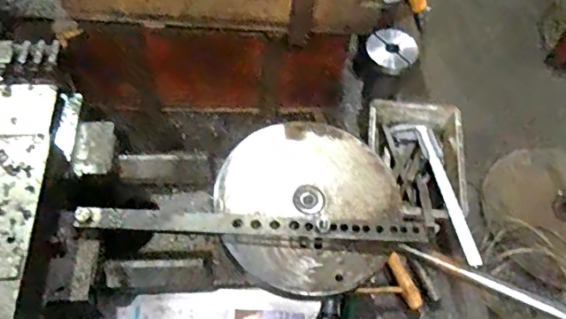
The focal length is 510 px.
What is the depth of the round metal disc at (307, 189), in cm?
52.0
